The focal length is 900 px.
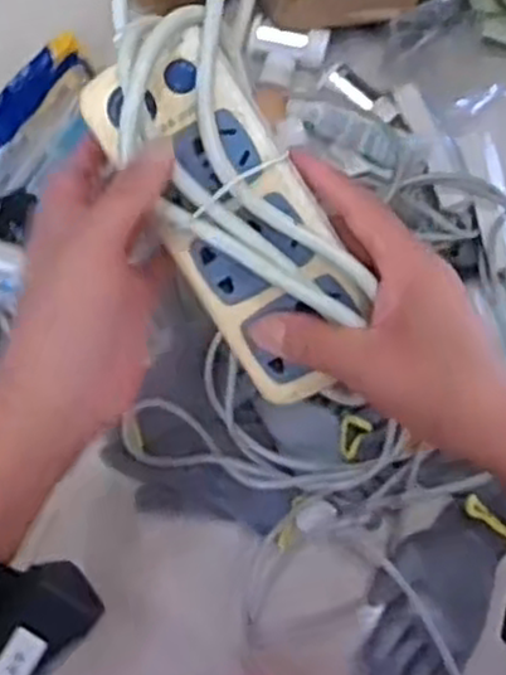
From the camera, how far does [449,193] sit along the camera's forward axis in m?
1.018

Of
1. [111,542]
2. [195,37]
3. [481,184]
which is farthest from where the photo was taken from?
[481,184]

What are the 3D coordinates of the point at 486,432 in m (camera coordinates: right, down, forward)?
(0.094, 0.037, 0.378)

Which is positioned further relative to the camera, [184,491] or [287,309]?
[184,491]

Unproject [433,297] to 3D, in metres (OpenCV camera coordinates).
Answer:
(0.076, -0.018, 0.389)

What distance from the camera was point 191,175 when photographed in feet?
1.308

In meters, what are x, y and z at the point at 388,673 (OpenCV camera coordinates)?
(0.120, 0.299, 0.875)

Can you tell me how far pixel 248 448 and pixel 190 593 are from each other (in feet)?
0.484

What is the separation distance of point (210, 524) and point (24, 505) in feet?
1.896

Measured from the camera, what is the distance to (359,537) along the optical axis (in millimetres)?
913

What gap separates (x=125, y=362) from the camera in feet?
1.236

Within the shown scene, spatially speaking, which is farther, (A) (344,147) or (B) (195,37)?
(A) (344,147)

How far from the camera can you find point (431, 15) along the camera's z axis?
3.529 ft

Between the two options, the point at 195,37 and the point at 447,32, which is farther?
the point at 447,32

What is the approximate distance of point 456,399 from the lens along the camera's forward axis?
380 mm

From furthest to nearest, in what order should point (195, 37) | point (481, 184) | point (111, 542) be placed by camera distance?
point (481, 184) → point (111, 542) → point (195, 37)

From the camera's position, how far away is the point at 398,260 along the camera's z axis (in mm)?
391

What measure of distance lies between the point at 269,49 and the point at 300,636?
2.150ft

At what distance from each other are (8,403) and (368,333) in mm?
151

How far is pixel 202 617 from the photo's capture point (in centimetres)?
91.1

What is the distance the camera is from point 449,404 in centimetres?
38.0

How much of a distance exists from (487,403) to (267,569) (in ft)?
1.804

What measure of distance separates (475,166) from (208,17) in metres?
0.708
